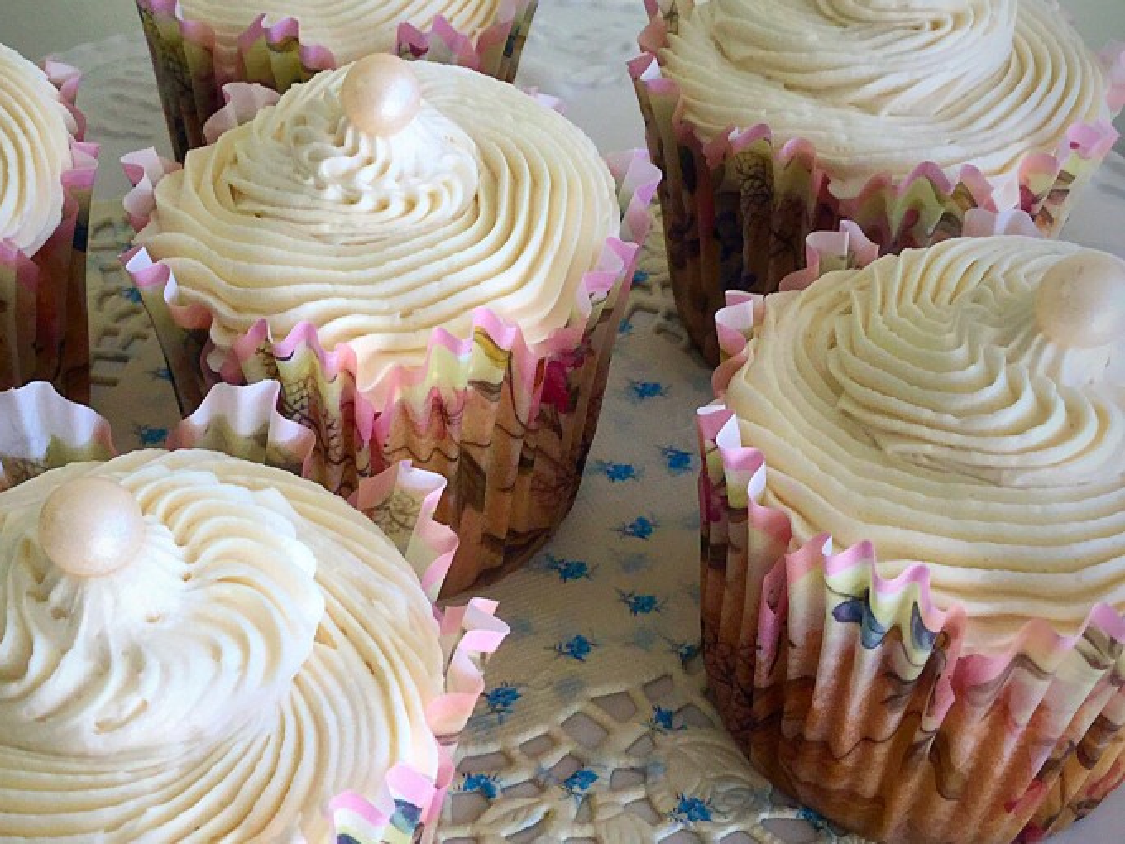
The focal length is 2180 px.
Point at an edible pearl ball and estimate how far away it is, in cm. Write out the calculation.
Pixel: (91, 527)
Edges: (37, 533), (143, 522)
Span in pixels = sqrt((143 - 37)^2 + (533 - 522)^2) = 107 px
Actual span: about 1.2 cm
Depth = focal length * actual span / span in pixels = 2180 * 1.2 / 107 = 24.4 cm
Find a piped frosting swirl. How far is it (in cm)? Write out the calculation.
Pixel: (389, 219)
Edges: (138, 239), (617, 206)
Span in pixels = sqrt((617 - 138)^2 + (239 - 206)^2) = 480 px
Actual span: about 6.5 cm
Depth = focal length * actual span / span in pixels = 2180 * 6.5 / 480 = 29.5 cm
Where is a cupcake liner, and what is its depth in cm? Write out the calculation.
Pixel: (430, 404)
Edges: (157, 335), (594, 419)
Span in pixels = sqrt((594 - 157)^2 + (419 - 335)^2) = 445 px
Actual span: about 6.0 cm
Depth = focal length * actual span / span in pixels = 2180 * 6.0 / 445 = 29.4 cm
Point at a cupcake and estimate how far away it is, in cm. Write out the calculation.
Pixel: (406, 283)
Edges: (128, 159), (599, 402)
Span in pixels = sqrt((599 - 128)^2 + (402 - 159)^2) = 530 px
Actual span: about 7.2 cm
Depth = focal length * actual span / span in pixels = 2180 * 7.2 / 530 = 29.6 cm
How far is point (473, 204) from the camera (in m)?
0.30
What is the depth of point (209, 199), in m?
0.30
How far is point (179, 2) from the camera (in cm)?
34.9
